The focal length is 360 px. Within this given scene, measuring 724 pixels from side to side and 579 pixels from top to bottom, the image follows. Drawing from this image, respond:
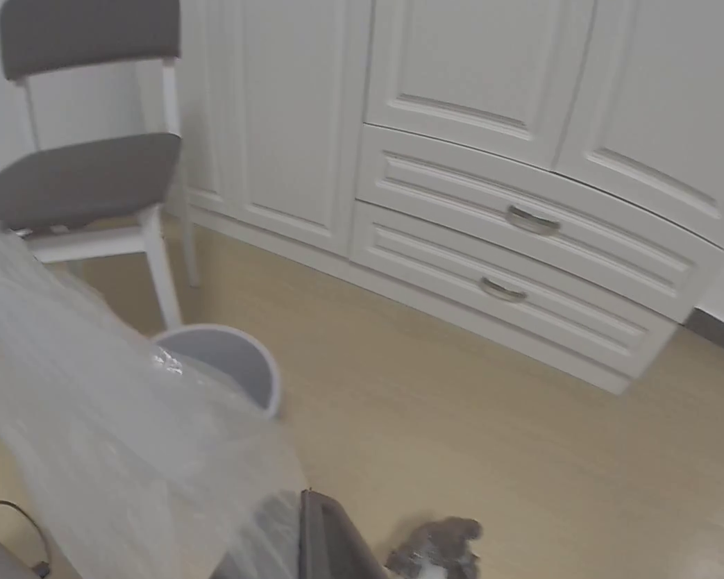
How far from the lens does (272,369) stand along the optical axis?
0.455 metres

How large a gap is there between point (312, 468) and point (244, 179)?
79.6 centimetres

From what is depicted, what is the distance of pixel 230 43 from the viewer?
2.509 feet

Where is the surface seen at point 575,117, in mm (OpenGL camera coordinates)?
(394, 308, -591)

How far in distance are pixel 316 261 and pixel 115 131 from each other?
3.087 feet

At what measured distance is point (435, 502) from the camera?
573 mm

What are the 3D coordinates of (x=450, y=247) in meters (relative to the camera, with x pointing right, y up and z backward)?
(0.205, 0.097, -0.840)

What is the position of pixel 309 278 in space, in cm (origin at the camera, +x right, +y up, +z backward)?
(-15.0, 3.2, -103.5)

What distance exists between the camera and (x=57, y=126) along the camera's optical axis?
34.58 inches

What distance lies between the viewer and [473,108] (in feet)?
2.171

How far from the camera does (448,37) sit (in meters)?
0.605

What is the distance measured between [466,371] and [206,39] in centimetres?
105.9

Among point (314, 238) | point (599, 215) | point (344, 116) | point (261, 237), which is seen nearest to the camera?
point (599, 215)

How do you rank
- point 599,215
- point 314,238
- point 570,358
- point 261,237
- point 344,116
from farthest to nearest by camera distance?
point 261,237 → point 314,238 → point 570,358 → point 344,116 → point 599,215

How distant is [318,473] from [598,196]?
726 millimetres

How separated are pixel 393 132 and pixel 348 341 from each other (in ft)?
1.573

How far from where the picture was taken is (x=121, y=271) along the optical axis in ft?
3.106

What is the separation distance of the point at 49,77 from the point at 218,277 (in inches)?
35.00

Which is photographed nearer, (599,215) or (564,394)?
(599,215)

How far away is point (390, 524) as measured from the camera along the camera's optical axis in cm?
53.0

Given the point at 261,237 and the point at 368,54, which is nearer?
the point at 368,54

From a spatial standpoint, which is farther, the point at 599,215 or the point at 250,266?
the point at 250,266

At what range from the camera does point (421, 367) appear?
2.704ft
